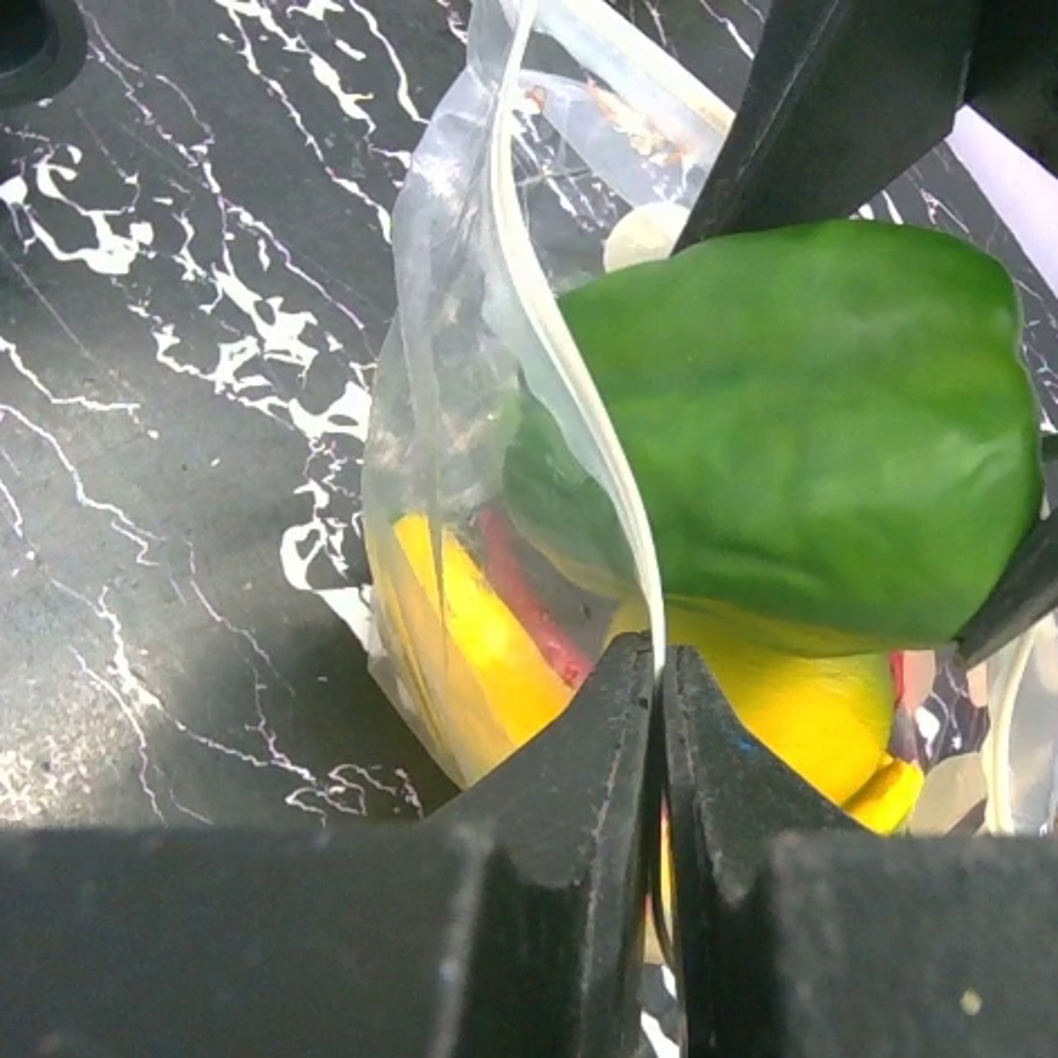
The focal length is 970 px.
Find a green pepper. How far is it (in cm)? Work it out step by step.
Location: (803, 364)
Endpoints: (777, 231), (848, 653)
Size in pixels = √((848 - 777)² + (653 - 231)²) = 428 px
Real size ≈ 6.9 cm
Distance from the camera = focal length · real size / size in pixels = 970 · 6.9 / 428 = 15.6 cm
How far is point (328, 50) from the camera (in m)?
0.368
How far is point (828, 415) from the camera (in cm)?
14.1
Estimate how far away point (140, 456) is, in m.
0.271
